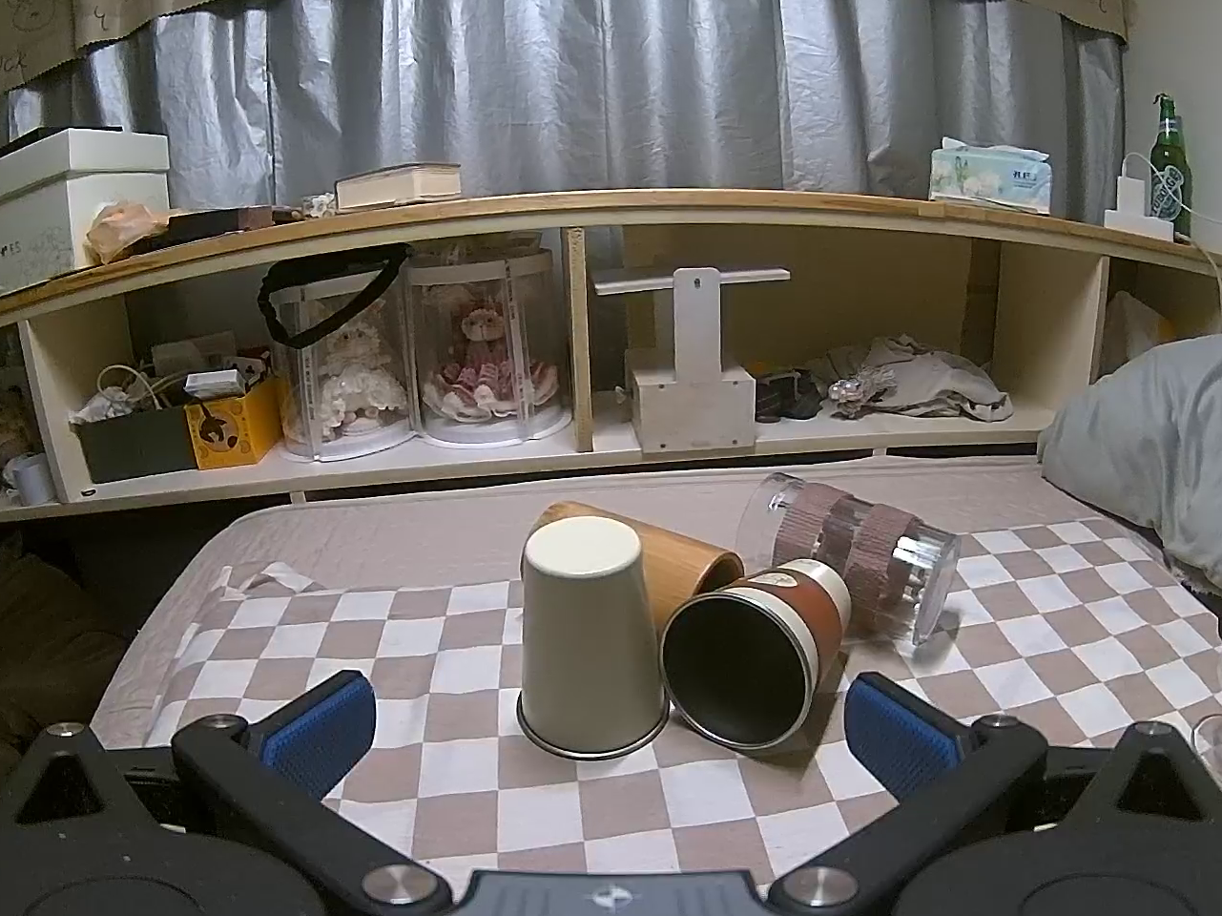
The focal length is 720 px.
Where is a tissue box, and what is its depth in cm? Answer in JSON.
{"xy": [1011, 178], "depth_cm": 78.7}
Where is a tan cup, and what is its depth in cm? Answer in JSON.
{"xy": [683, 566], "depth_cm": 38.6}
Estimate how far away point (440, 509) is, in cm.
71.9
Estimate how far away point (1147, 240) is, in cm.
72.5
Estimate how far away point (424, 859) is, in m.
0.29
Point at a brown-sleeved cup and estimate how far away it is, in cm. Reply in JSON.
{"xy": [746, 652], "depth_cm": 35.2}
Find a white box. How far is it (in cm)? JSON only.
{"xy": [36, 187], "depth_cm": 57.2}
